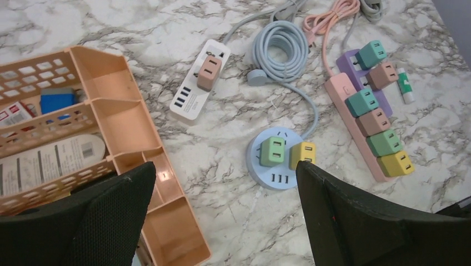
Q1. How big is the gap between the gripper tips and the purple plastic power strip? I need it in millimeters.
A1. 448

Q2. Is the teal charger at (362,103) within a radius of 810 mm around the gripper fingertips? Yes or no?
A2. yes

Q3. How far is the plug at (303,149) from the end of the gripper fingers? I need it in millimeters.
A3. 247

